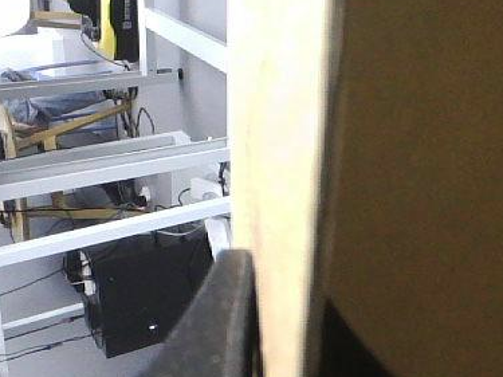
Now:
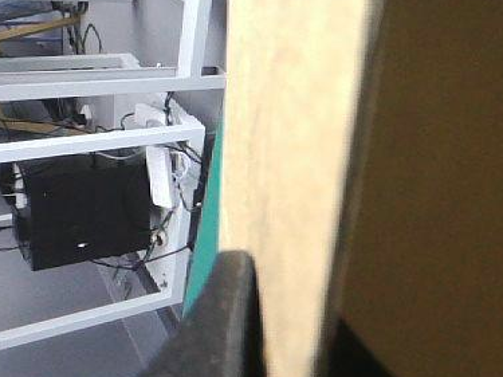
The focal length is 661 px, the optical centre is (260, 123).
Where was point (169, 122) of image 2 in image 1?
[225, 193]
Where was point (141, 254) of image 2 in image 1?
hidden
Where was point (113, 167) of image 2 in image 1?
[175, 244]
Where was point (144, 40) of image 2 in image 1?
[193, 117]
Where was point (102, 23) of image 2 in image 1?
[153, 105]
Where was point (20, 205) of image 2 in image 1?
[90, 292]
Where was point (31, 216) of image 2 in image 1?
[101, 302]
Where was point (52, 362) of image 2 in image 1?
out of view
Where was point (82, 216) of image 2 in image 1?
[150, 297]
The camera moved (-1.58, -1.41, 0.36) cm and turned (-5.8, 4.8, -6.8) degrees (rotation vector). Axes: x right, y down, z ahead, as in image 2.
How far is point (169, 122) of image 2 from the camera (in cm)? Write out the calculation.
Match in image 1: (225, 193)
Lens distortion: small
With the camera's turn undone = (225, 193) rotated by (5.8, -4.8, 6.8) degrees = (165, 118)
Parallax in x = 165 - 169 = -4 px, too small to triangulate
Depth by eye: about 269.1 cm
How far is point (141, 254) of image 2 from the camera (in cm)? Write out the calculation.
Match in image 1: hidden, so can't triangulate
Depth by eye: about 298.7 cm
